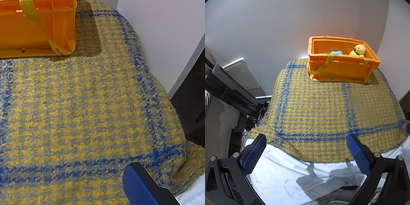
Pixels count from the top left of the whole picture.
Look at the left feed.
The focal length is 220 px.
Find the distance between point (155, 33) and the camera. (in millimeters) 443 millimeters, roughly.
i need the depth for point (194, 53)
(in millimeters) Approximately 338 millimeters.
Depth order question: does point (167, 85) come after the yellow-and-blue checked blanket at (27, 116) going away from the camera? yep
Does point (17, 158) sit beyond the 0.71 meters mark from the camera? nope
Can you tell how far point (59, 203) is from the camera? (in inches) I'd estimate 10.9 inches.
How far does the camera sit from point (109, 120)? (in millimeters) That's 364 millimeters.
